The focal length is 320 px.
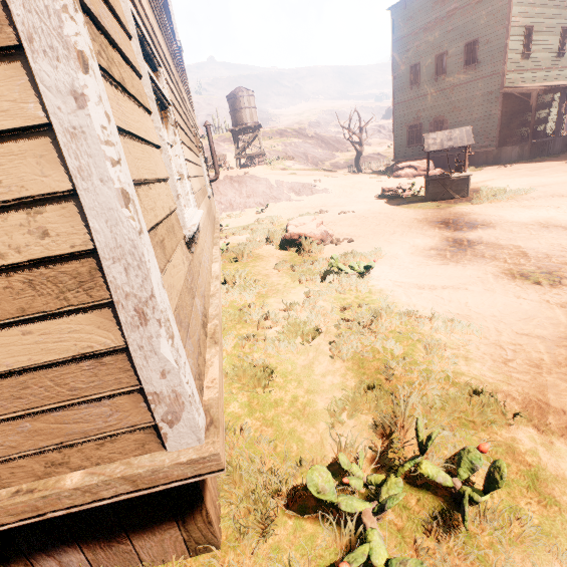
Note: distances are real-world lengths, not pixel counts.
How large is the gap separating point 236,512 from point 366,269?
4575 mm

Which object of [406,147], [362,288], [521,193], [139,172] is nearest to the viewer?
[139,172]

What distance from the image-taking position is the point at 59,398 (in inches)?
53.3

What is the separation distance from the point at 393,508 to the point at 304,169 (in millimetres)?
31345

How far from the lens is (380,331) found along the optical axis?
13.7 feet

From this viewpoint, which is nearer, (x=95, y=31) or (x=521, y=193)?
(x=95, y=31)

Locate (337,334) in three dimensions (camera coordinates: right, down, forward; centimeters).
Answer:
(72, 70, 433)

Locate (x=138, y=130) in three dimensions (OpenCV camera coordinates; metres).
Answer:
(-0.76, -0.80, 1.69)

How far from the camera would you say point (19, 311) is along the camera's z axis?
121cm

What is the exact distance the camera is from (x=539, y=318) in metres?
4.04

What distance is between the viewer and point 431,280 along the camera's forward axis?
5614 millimetres

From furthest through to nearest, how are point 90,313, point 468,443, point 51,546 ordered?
1. point 468,443
2. point 51,546
3. point 90,313

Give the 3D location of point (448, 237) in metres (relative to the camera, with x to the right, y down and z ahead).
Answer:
(3.91, -1.09, 7.90)

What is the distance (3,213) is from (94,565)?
83.6 inches

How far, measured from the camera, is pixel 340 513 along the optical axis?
6.89 feet

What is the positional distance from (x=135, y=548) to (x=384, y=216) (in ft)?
36.5

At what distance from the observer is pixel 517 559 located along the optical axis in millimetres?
1809

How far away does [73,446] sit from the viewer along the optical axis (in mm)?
1458

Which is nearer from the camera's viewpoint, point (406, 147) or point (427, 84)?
point (427, 84)

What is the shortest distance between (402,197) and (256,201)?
7732mm

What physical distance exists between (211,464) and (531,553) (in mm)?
1860

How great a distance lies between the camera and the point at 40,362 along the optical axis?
4.22 feet

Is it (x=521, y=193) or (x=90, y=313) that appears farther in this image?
(x=521, y=193)
